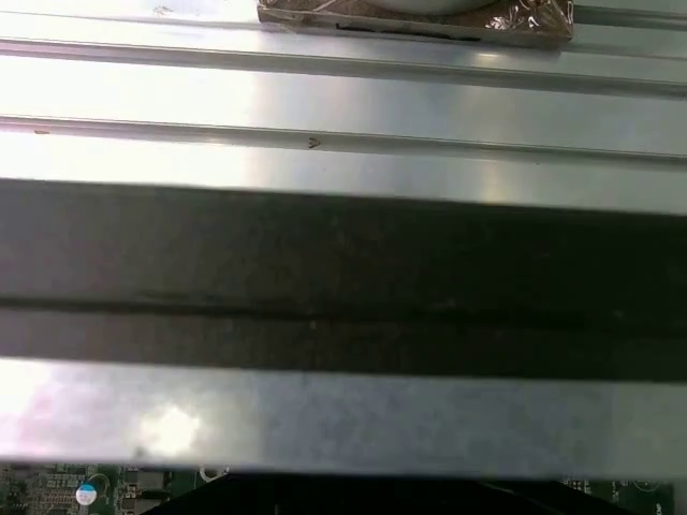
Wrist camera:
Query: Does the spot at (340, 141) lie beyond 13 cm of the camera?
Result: yes
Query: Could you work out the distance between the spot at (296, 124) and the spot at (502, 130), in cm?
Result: 10.2 cm
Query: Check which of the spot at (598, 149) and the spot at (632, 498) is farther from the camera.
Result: the spot at (598, 149)
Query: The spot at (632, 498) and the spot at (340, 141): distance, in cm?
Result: 20.1 cm
